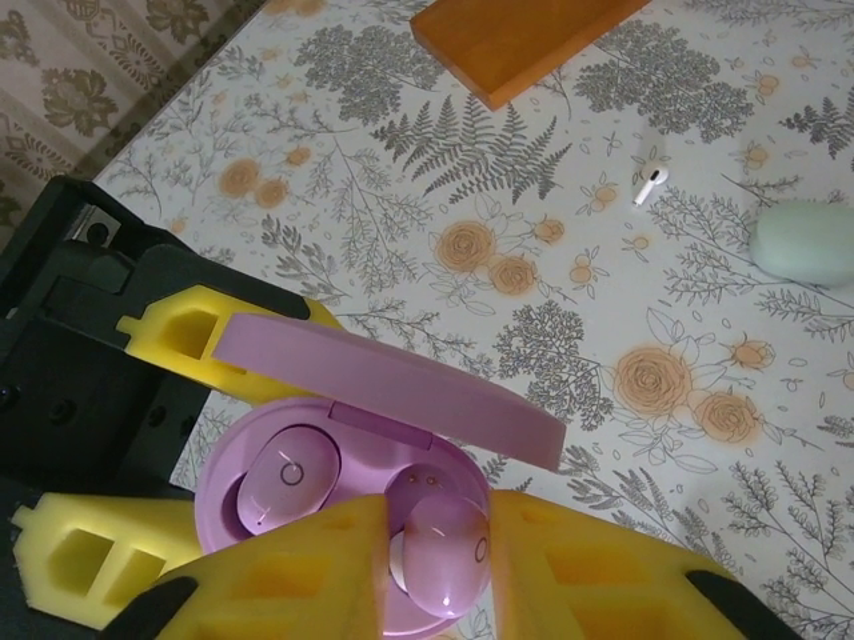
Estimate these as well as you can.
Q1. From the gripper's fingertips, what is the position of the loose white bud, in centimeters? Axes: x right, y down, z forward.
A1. [13.8, -12.4, 23.5]

